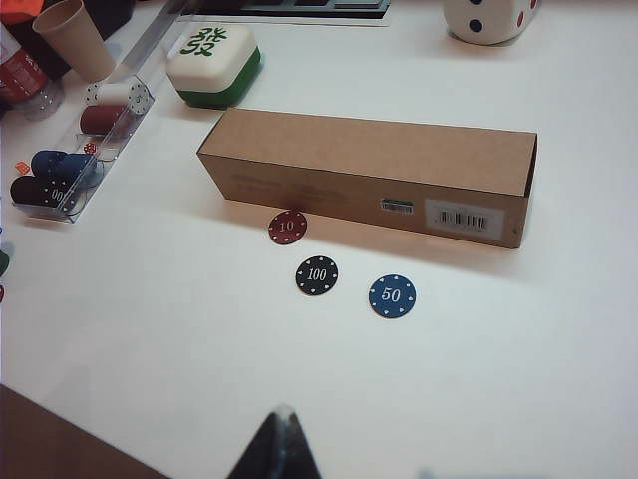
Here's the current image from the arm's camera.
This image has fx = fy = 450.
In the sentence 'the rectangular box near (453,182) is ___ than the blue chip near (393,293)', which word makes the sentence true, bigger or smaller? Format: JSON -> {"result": "bigger"}
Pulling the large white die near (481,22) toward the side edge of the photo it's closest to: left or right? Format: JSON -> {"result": "right"}
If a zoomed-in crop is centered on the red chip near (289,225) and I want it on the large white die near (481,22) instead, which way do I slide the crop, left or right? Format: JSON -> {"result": "right"}
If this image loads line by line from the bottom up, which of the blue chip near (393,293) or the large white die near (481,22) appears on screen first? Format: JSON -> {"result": "the blue chip"}
